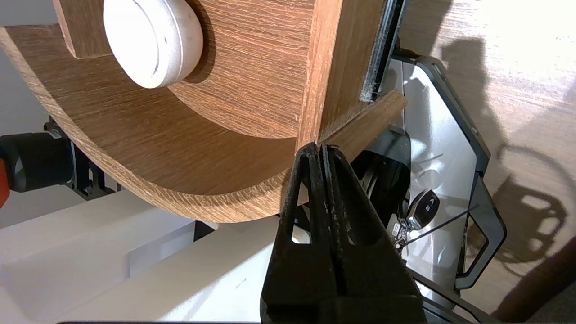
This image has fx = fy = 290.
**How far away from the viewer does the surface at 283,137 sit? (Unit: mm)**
roughly 237 millimetres

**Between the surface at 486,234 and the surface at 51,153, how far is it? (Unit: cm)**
roughly 70.2 centimetres

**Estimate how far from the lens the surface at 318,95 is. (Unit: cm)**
roughly 13.3 centimetres

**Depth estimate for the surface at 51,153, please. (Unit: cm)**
roughly 43.1 centimetres

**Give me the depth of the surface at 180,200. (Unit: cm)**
roughly 19.8 centimetres

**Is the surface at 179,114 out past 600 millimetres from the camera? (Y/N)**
N

